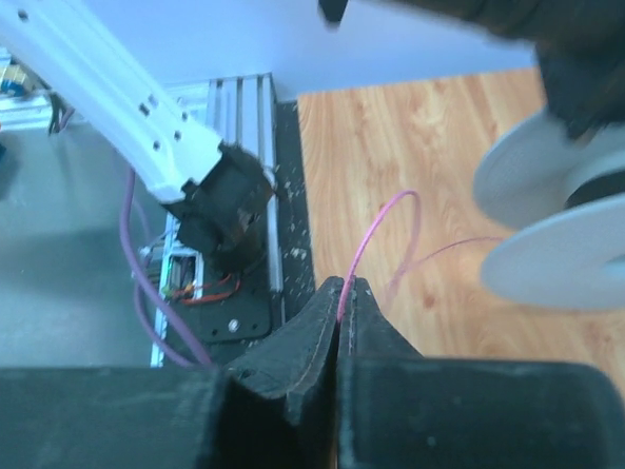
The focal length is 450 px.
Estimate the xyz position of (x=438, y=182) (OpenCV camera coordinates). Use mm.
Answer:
(156, -64, 544)

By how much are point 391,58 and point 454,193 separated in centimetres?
24.8

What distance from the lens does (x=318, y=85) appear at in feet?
2.300

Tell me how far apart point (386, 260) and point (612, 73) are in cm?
34.9

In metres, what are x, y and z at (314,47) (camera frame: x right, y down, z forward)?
(0.005, -0.266, 0.645)

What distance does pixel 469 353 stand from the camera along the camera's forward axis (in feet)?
1.394

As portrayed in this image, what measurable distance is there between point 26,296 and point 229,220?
27.9cm

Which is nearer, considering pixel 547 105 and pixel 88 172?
pixel 547 105

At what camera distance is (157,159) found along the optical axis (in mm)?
361

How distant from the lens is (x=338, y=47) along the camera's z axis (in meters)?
0.643

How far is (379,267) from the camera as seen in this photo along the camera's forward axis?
491 millimetres

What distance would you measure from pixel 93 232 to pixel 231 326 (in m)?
0.220

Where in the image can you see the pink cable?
(371, 233)

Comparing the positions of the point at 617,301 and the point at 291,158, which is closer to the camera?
the point at 617,301

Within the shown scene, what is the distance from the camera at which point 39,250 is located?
55.1cm

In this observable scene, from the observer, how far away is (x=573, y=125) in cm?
17.9

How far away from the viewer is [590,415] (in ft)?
0.097

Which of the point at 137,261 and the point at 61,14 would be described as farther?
the point at 137,261
